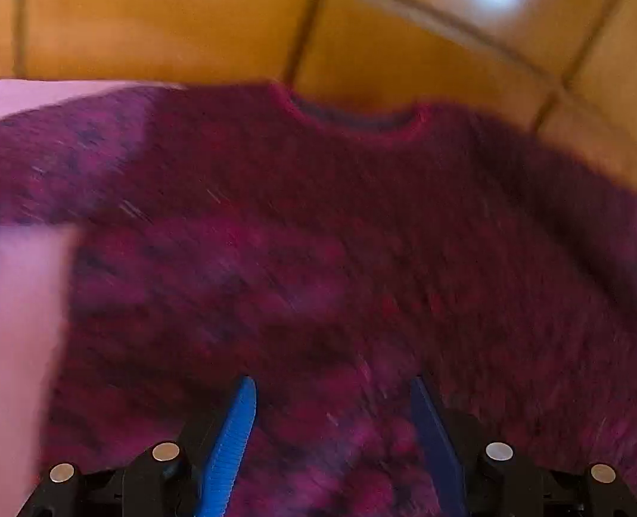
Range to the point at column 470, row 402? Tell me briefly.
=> 15.6 cm.
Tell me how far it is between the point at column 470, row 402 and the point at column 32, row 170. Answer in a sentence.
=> They're about 27.1 cm apart.
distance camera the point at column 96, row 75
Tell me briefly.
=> Approximately 38.4 cm.
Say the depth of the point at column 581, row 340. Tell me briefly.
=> Approximately 20.0 cm.
